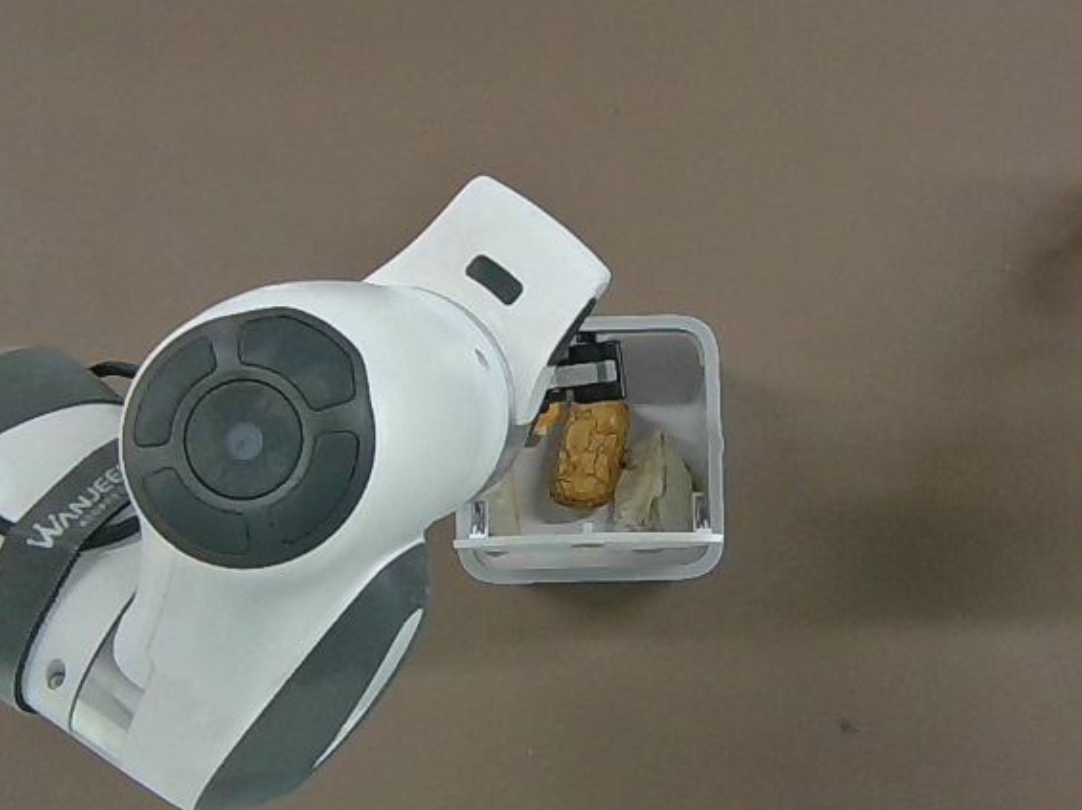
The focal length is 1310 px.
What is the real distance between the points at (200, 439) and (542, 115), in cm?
57.1
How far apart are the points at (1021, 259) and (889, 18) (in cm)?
18.5
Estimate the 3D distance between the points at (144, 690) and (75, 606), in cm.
3.2
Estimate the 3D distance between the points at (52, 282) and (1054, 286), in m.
0.659
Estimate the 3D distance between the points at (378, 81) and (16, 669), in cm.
56.6
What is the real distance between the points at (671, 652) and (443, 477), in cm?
47.7
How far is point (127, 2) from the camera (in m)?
0.886
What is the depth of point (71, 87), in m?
0.880
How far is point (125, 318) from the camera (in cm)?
86.4
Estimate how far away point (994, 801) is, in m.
0.831
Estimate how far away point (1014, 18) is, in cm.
88.3
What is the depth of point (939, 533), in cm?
84.5
